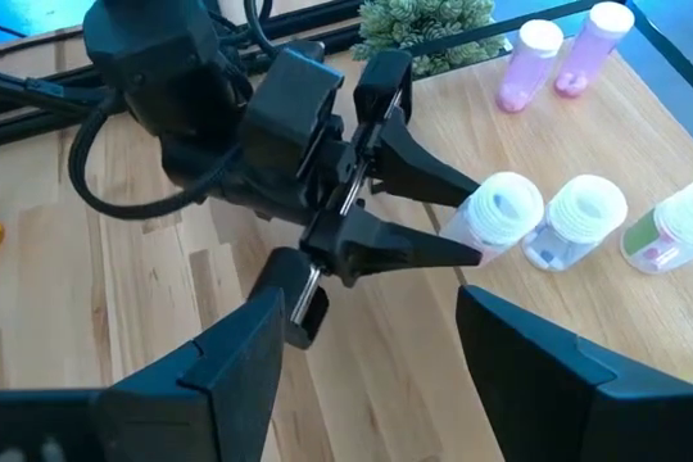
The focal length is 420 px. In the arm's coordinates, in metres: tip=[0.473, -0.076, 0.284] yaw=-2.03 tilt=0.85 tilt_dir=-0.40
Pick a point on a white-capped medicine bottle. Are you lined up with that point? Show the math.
White-capped medicine bottle: pixel (499, 213)
Where the gripper would land if lowered vertically: (370, 407)
Offset right in the picture ~ 0.066 m
Offset up in the picture ~ 0.073 m
Picture right, in the arm's axes = (cos(yaw), sin(yaw)) = (cos(-2.03), sin(-2.03)) = (-0.443, -0.896)
Picture up, in the arm's axes = (-sin(yaw), cos(yaw)) = (0.896, -0.443)
Move = offset right * picture right + offset up * picture up = 0.066 * (-0.443, -0.896) + 0.073 * (0.896, -0.443) = (0.036, -0.091) m
Goal = tip + move = (0.473, -0.076) + (0.036, -0.091) = (0.509, -0.167) m
Distance to move = sqrt(0.036**2 + (-0.091)**2) = 0.098 m
Lined up (within 0.02 m)? 0.098 >= 0.02, so no
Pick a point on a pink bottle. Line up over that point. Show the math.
Pink bottle: pixel (610, 19)
Where the gripper would land if lowered vertically: (370, 407)
Offset right in the picture ~ 0.157 m
Offset up in the picture ~ 0.209 m
Picture right, in the arm's axes = (cos(yaw), sin(yaw)) = (cos(-2.03), sin(-2.03)) = (-0.443, -0.896)
Picture up, in the arm's axes = (-sin(yaw), cos(yaw)) = (0.896, -0.443)
Move = offset right * picture right + offset up * picture up = 0.157 * (-0.443, -0.896) + 0.209 * (0.896, -0.443) = (0.118, -0.233) m
Goal = tip + move = (0.473, -0.076) + (0.118, -0.233) = (0.591, -0.309) m
Distance to move = sqrt(0.118**2 + (-0.233)**2) = 0.261 m
Lined up before moving (within 0.02 m)? 0.261 >= 0.02, so no
